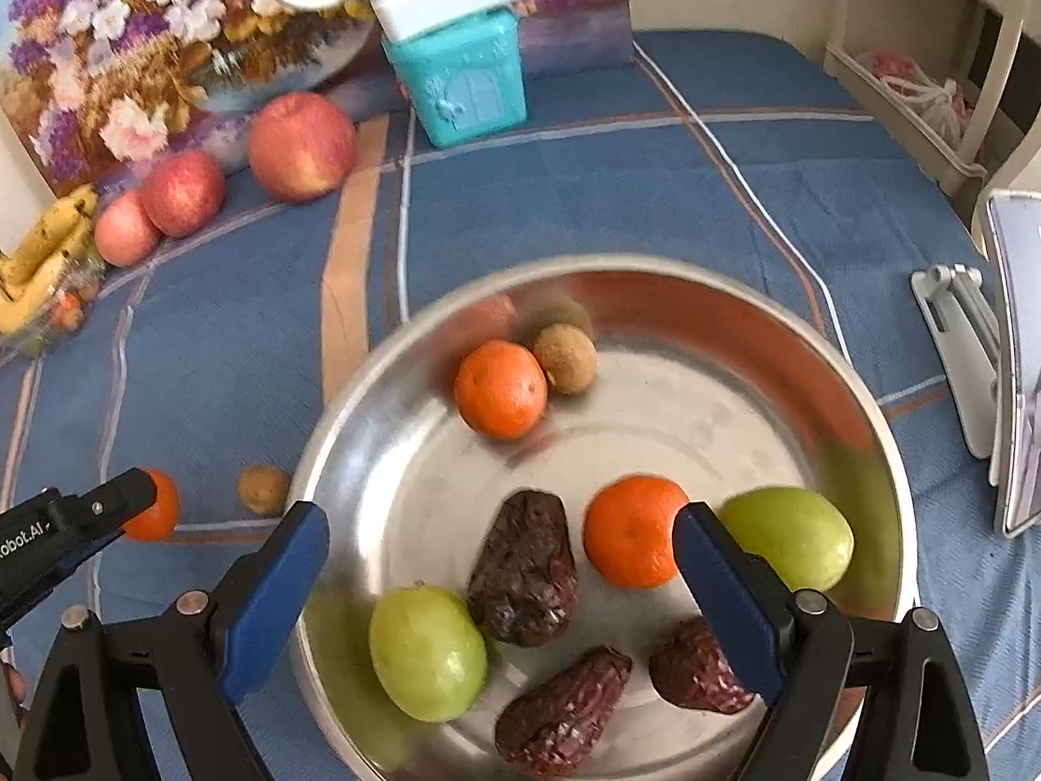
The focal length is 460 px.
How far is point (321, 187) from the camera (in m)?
0.270
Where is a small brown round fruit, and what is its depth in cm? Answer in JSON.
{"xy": [564, 350], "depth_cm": 17.5}
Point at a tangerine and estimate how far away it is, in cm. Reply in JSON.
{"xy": [631, 516], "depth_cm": 13.4}
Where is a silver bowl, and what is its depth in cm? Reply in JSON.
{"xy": [718, 391], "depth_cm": 17.4}
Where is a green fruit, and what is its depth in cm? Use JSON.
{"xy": [426, 645], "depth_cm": 12.6}
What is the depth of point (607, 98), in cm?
27.9
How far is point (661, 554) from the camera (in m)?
0.128
